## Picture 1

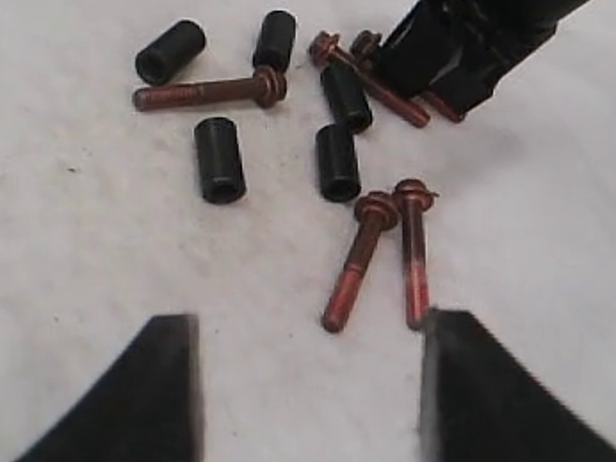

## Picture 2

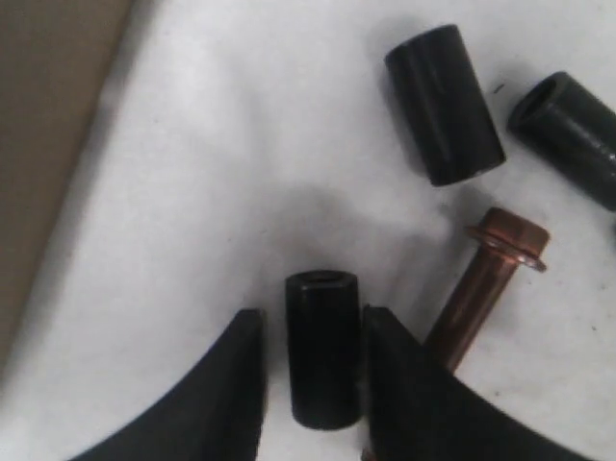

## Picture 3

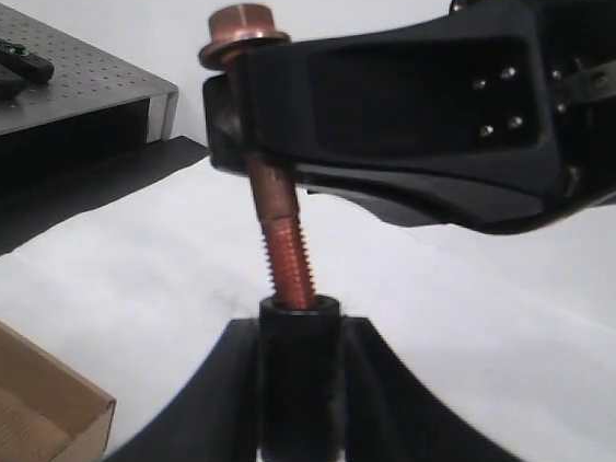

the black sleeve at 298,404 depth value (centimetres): 10.5
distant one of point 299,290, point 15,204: point 15,204
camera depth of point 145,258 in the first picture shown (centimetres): 32.4
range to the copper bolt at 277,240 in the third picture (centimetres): 11.1
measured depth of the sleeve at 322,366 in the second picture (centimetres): 11.0
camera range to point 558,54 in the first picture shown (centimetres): 58.2
